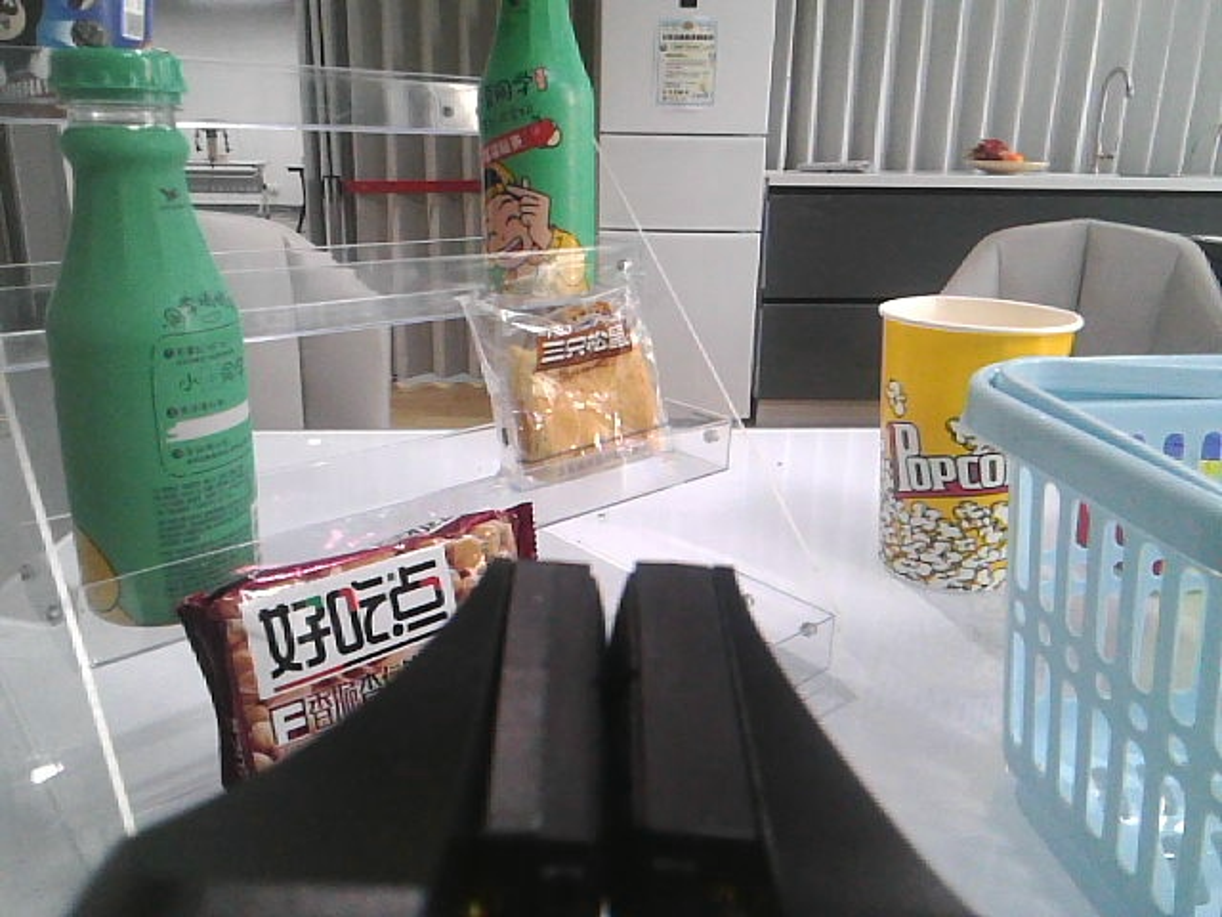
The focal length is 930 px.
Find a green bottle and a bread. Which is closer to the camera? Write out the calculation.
Green bottle: at (151, 346), depth ≈ 32.5 cm
Bread: at (566, 377), depth ≈ 48.8 cm
Comparison: 32.5 < 48.8
Closer: green bottle
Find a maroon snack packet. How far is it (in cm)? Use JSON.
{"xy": [352, 642], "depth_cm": 34.4}
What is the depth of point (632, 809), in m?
0.073
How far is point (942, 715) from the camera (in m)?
0.480
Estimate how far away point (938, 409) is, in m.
0.577
